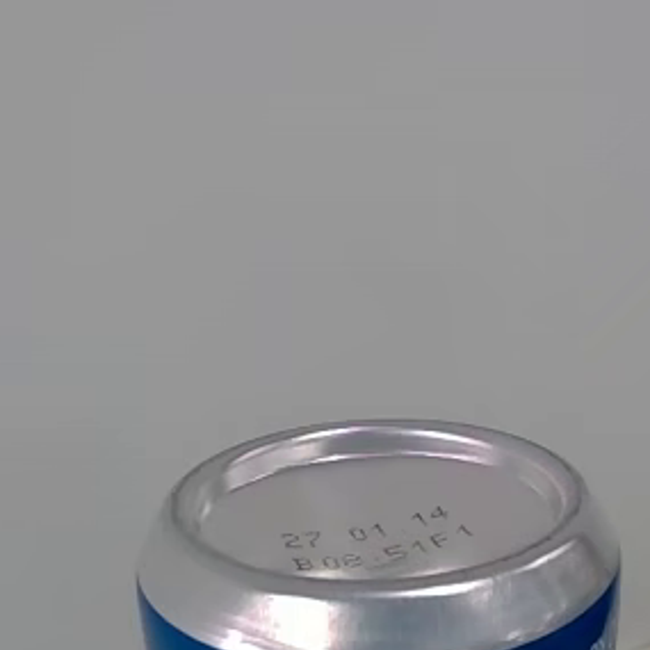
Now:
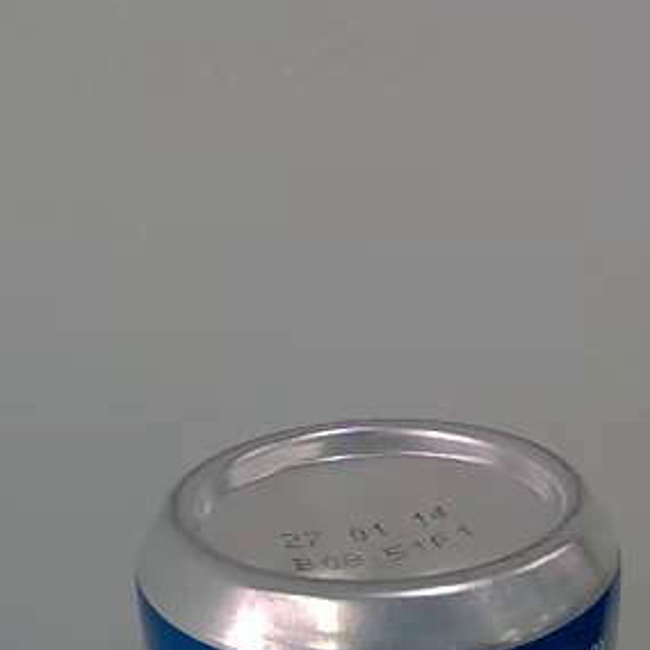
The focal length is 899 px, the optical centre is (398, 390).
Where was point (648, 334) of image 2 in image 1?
[589, 368]
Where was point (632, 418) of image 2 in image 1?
[580, 416]
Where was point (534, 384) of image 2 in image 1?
[522, 401]
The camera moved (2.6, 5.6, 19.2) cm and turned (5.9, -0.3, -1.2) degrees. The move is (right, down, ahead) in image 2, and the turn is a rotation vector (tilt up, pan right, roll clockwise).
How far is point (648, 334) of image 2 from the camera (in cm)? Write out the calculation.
Same point in image 1: (589, 368)
Lens distortion: small
Without the rotation = (589, 368) rotated by (-5.9, 0.3, 1.2) degrees = (594, 465)
Disparity in y = 465 − 334 = 131 px
Pixels from centre = 465 − 390 = 75 px
Depth = (focal length × move down − pixels from centre × move ahead) ÷ disparity = (899 × 5.6 − 75 × 19.2) ÷ 131 = (5034.4 − 1440) ÷ 131 = 3594.4 ÷ 131 = 27.4 cm
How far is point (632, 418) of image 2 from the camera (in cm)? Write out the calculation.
Same point in image 1: (580, 416)
Lens distortion: small
Without the rotation = (580, 416) rotated by (-5.9, 0.3, 1.2) degrees = (585, 513)
Disparity in y = 513 − 418 = 95 px
Pixels from centre = 513 − 390 = 123 px
Depth = (focal length × move down − pixels from centre × move ahead) ÷ disparity = (899 × 5.6 − 123 × 19.2) ÷ 95 = (5034.4 − 2361.6) ÷ 95 = 2672.8 ÷ 95 = 28.1 cm
